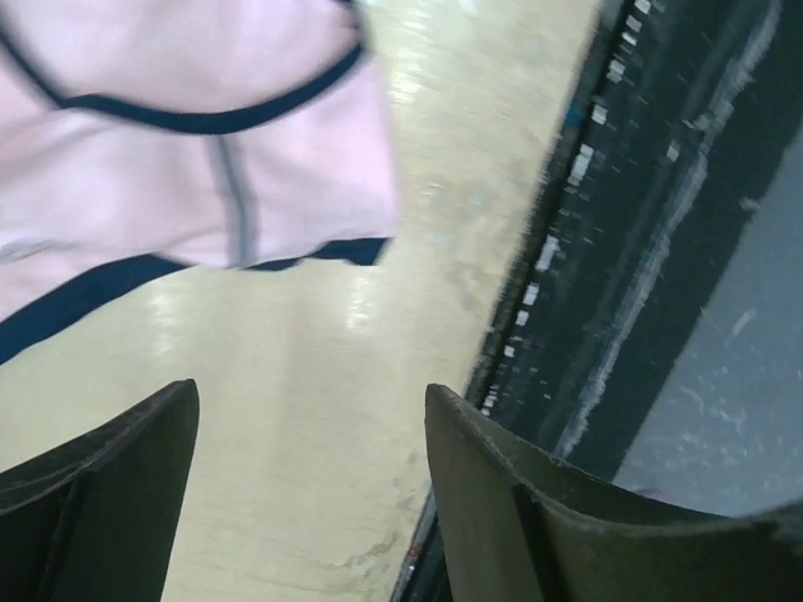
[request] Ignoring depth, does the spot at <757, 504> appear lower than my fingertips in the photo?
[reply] Yes.
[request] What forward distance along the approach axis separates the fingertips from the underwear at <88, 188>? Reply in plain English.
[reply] The along-axis distance from the fingertips to the underwear at <88, 188> works out to 103 millimeters.
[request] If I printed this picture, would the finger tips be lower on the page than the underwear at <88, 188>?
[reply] Yes.
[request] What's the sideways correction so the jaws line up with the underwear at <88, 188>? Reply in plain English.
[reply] Laterally, the underwear at <88, 188> lies away from the gripper tips by 95 millimeters left.
